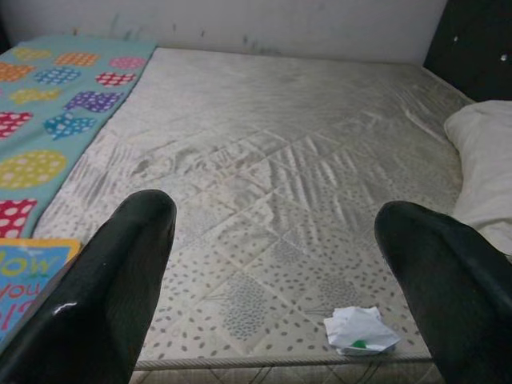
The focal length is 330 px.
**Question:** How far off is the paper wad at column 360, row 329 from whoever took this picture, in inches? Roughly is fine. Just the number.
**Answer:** 17

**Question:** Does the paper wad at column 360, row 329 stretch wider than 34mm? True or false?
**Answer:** true

